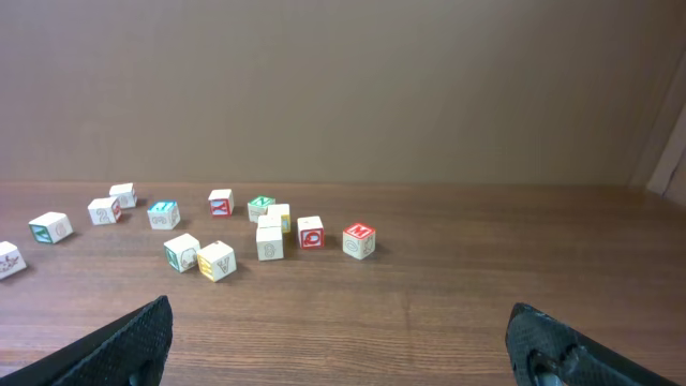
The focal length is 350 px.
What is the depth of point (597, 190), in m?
0.601
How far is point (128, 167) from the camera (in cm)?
63.4
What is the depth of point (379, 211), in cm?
53.5
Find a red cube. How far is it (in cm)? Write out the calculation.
Position in the image: (359, 240)
Opposite edges: (359, 223), (359, 258)
Apparent size = 258 − 223 = 35 px
True size ≈ 4.3 cm
Distance = focal length × true size ÷ apparent size = 350 × 4.3 ÷ 35 = 43.0 cm
